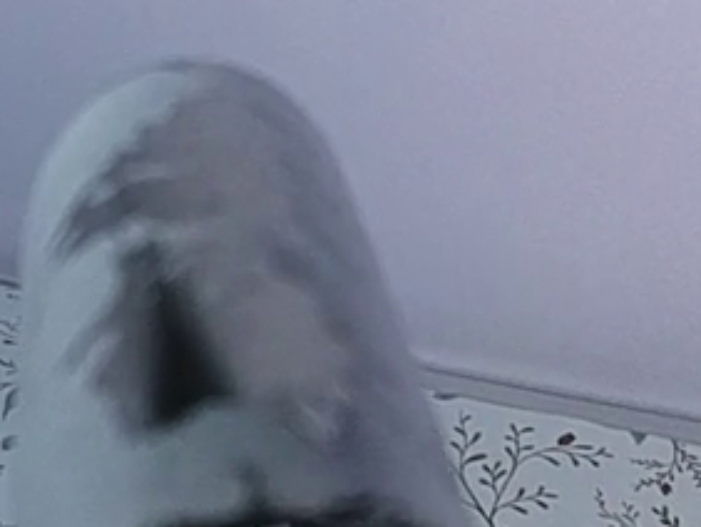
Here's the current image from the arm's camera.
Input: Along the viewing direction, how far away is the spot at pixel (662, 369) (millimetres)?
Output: The depth is 459 millimetres.
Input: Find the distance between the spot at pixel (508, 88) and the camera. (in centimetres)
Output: That's 40.8 centimetres.
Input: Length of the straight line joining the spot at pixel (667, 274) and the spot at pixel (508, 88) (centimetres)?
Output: They're about 12.9 centimetres apart.
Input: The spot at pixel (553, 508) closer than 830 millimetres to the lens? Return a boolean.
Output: true
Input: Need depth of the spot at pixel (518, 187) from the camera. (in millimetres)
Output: Roughly 435 millimetres from the viewpoint.
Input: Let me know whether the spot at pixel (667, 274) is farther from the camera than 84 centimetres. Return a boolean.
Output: false
